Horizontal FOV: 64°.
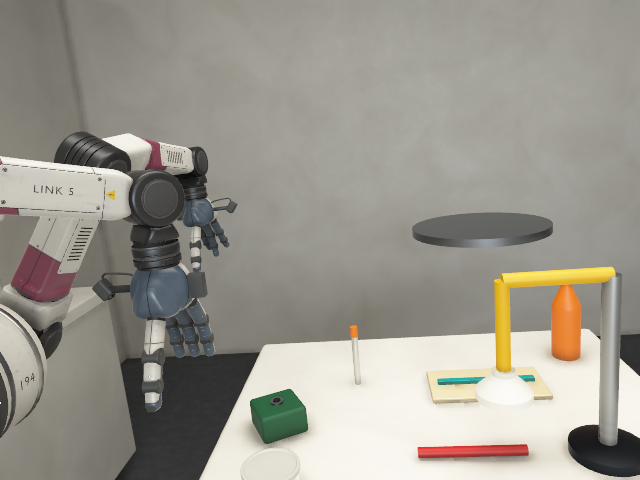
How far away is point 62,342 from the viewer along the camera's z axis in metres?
1.998

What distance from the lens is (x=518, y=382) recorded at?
90.3cm

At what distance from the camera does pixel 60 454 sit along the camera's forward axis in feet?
6.358

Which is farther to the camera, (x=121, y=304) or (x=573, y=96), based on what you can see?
(x=121, y=304)

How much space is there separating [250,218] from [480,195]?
4.964ft

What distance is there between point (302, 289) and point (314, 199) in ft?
2.070

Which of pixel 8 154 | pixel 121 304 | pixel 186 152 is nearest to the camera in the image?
pixel 186 152

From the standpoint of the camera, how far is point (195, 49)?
3258 mm

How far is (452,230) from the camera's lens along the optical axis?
1976 millimetres

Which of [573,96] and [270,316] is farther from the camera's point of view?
[270,316]

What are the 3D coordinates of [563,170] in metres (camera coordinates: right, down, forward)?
(1.521, -0.434, 3.209)

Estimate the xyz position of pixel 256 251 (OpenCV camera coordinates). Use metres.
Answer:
(-0.434, 0.079, 3.509)

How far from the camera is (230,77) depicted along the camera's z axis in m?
3.275

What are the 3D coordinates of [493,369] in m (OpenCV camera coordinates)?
(0.311, 0.232, 0.921)

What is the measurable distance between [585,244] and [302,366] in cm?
259.9

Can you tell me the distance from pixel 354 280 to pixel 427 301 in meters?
0.513

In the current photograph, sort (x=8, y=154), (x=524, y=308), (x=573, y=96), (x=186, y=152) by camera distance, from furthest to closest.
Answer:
(x=524, y=308) > (x=573, y=96) > (x=8, y=154) > (x=186, y=152)

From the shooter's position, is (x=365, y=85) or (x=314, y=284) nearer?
(x=365, y=85)

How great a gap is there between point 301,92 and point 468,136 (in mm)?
1087

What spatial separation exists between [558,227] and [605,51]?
3.535 ft

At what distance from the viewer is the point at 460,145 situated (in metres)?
3.234

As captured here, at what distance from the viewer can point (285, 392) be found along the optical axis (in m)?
1.145

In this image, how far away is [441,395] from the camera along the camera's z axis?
116.2 cm
